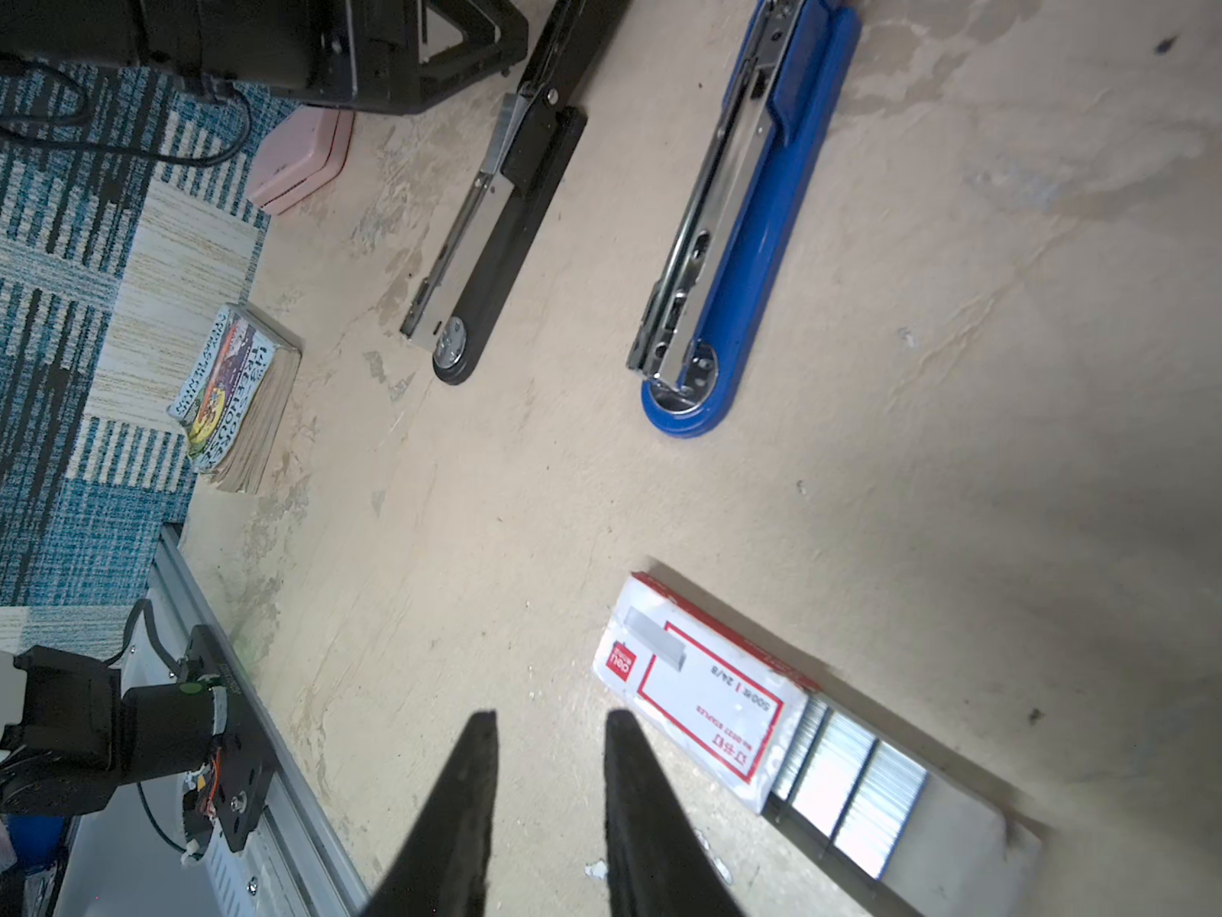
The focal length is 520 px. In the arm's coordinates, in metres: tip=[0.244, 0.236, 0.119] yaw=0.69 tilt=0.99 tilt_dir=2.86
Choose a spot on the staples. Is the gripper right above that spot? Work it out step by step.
Staples: at (851, 785)
Going straight down, the gripper lands at: (737, 692)
Error right in the picture ≈ 0.028 m
Error up in the picture ≈ -0.022 m
Picture right, in the arm's axes = (cos(yaw), sin(yaw)) = (cos(0.69), sin(0.69)) = (0.771, 0.637)
Picture up, in the arm's axes = (-sin(yaw), cos(yaw)) = (-0.637, 0.771)
Move = error right × picture right + error up × picture up = 0.028 × (0.771, 0.637) + (-0.022) × (-0.637, 0.771) = (0.036, 0.001) m
Goal = tip + move = (0.244, 0.236) + (0.036, 0.001) = (0.280, 0.237) m
Length of the move = √(0.036² + 0.001²) = 0.036 m
Lined up (within 0.02 m)? 0.036 ≥ 0.02, so no
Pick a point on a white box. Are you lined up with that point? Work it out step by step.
White box: at (698, 697)
Going straight down, the gripper lands at: (737, 692)
Error right in the picture ≈ -0.013 m
Error up in the picture ≈ -0.002 m
Picture right, in the arm's axes = (cos(yaw), sin(yaw)) = (cos(0.69), sin(0.69)) = (0.771, 0.637)
Picture up, in the arm's axes = (-sin(yaw), cos(yaw)) = (-0.637, 0.771)
Move = error right × picture right + error up × picture up = -0.013 × (0.771, 0.637) + (-0.002) × (-0.637, 0.771) = (-0.009, -0.010) m
Goal = tip + move = (0.244, 0.236) + (-0.009, -0.010) = (0.235, 0.226) m
Length of the move = √((-0.009)² + (-0.010)²) = 0.013 m
Lined up (within 0.02 m)? 0.013 < 0.02, so yes
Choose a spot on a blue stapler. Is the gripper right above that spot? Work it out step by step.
Blue stapler: at (740, 223)
Going straight down, the gripper lands at: (737, 692)
Error right in the picture ≈ 0.022 m
Error up in the picture ≈ 0.145 m
Picture right, in the arm's axes = (cos(yaw), sin(yaw)) = (cos(0.69), sin(0.69)) = (0.771, 0.637)
Picture up, in the arm's axes = (-sin(yaw), cos(yaw)) = (-0.637, 0.771)
Move = error right × picture right + error up × picture up = 0.022 × (0.771, 0.637) + 0.145 × (-0.637, 0.771) = (-0.075, 0.126) m
Goal = tip + move = (0.244, 0.236) + (-0.075, 0.126) = (0.169, 0.362) m
Length of the move = √((-0.075)² + 0.126²) = 0.147 m
Lined up (within 0.02 m)? 0.147 ≥ 0.02, so no
